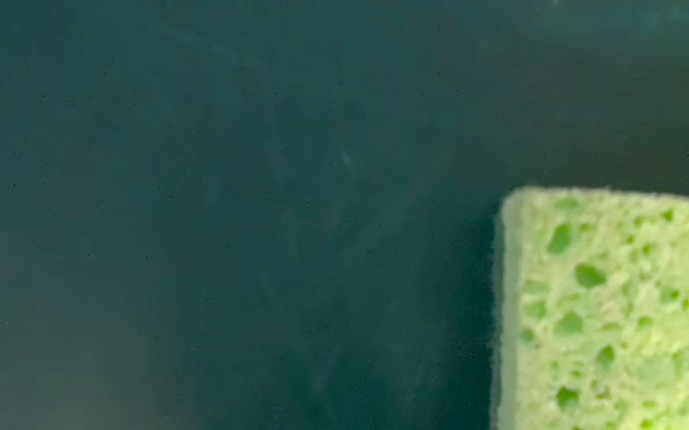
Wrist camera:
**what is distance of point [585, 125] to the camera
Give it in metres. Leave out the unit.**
0.087

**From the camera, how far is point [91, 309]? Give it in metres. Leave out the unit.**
0.087

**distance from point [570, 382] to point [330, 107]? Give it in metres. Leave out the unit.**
0.046

